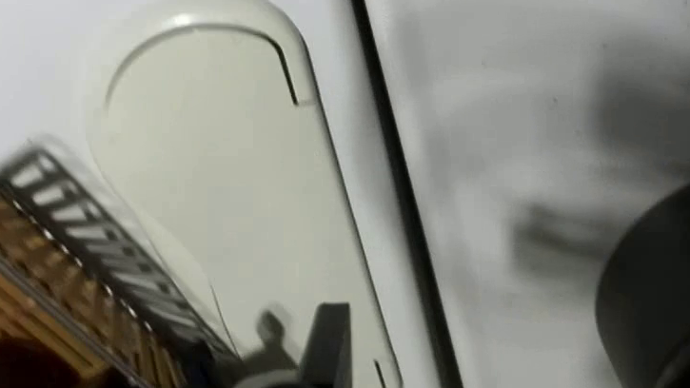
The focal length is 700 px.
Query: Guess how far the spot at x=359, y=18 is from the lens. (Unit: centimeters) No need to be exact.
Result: Estimated at 40 cm.
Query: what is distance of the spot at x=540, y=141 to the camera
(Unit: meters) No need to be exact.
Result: Roughly 0.43 m from the viewpoint.
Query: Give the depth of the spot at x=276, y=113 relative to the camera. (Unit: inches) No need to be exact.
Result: It's roughly 16 in from the lens.
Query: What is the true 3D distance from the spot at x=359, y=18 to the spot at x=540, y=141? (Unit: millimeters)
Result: My estimate is 133 mm.
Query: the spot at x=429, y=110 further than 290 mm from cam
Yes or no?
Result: Yes
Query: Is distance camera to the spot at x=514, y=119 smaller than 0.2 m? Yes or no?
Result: No
